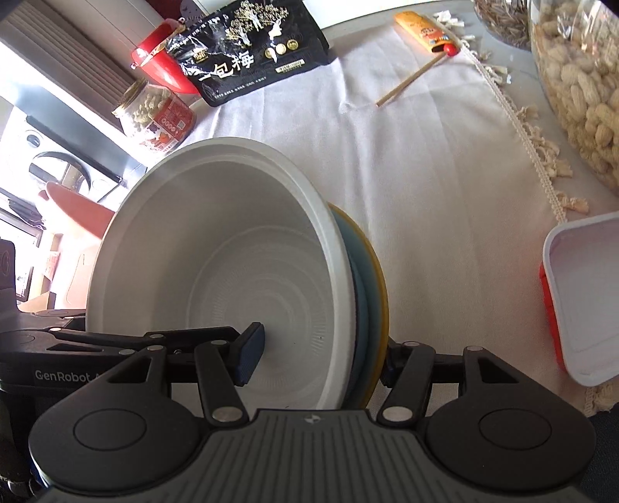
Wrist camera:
depth of pixel (418, 110)
(in mm) Number only. -> 277
depth of pixel (368, 56)
(in mm) Number only. -> 346
depth of pixel (532, 165)
(in mm) Number only. -> 203
depth of pixel (272, 76)
(in mm) Number only. -> 393
depth of pixel (236, 123)
(in mm) Number only. -> 408
depth of pixel (353, 180)
(in mm) Number only. -> 281
Q: distance between pixel (236, 123) and pixel (353, 180)? (in mm) Number only. -> 247
Distance of pixel (532, 165) relative to pixel (271, 251)? (in mm) Number only. -> 250
